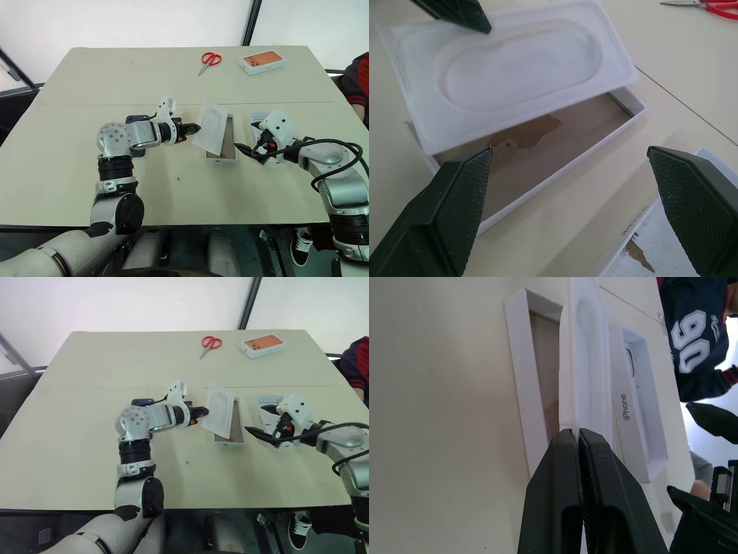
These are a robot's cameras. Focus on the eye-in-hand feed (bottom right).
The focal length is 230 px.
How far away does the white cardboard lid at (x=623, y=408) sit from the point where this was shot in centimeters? 27.6 cm
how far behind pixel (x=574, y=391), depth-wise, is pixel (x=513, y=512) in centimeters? 5.4 cm
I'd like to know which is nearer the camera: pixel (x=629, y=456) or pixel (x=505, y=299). pixel (x=505, y=299)
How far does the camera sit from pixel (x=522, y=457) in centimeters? 16.2 cm
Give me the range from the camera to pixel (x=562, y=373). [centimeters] 10.6 cm
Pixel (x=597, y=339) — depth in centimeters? 15.1 cm
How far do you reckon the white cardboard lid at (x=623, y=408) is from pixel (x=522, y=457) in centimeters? 16.1 cm
